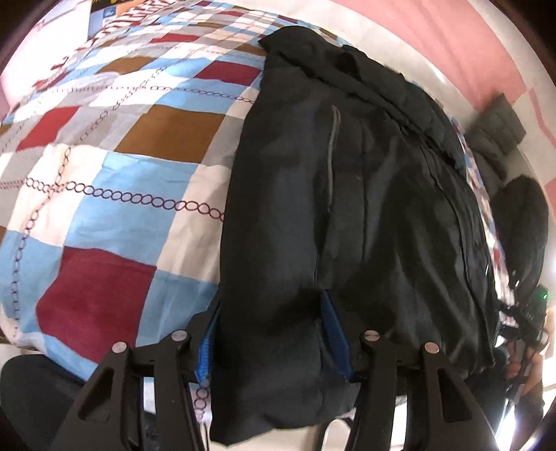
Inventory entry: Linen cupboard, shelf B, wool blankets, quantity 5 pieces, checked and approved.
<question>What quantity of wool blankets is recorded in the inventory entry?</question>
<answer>5 pieces.</answer>
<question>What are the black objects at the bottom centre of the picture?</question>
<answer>Gripper fingers.</answer>
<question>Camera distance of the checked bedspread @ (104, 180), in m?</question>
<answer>0.110m.</answer>
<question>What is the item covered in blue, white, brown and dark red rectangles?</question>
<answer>It is a patchwork-patterned bed covering.</answer>
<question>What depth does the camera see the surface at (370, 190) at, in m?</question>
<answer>0.167m.</answer>
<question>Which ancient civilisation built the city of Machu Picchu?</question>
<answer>Machu Picchu was built by the Inca civilisation.</answer>
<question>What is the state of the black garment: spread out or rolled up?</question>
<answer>Spread out.</answer>
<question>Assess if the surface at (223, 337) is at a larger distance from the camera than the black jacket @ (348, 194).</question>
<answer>No.</answer>
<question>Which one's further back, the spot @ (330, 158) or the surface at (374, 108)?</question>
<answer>The surface at (374, 108).</answer>
